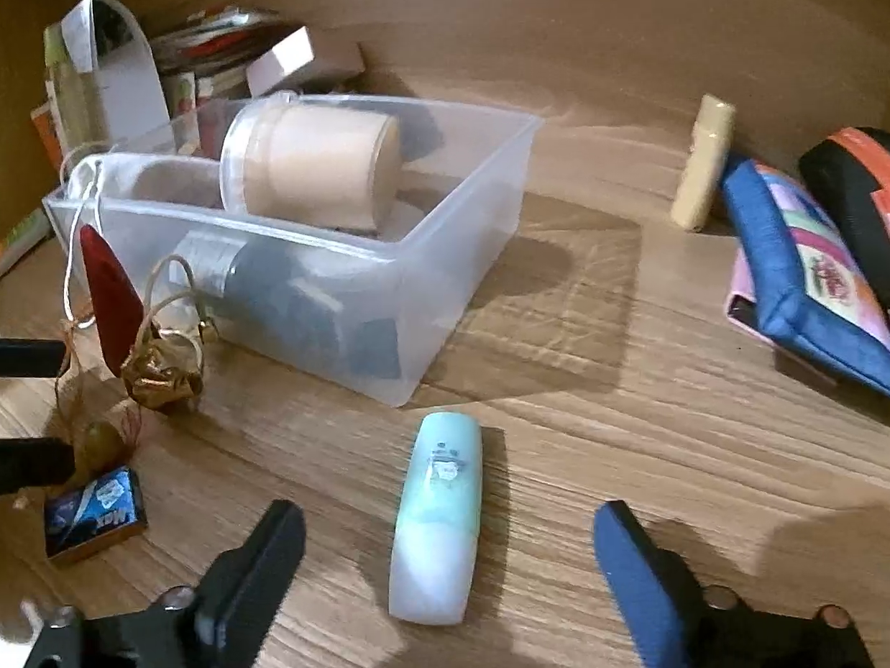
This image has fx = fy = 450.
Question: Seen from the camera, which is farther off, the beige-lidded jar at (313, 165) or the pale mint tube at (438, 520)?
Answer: the beige-lidded jar

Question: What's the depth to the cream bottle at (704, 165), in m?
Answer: 0.230 m

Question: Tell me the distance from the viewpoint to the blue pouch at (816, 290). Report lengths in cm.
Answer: 14.3 cm

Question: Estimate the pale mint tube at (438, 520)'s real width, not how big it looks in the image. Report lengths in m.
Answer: 0.025 m

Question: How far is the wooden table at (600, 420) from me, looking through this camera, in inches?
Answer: 6.6 in

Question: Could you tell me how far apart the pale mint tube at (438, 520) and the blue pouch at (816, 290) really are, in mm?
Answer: 185 mm

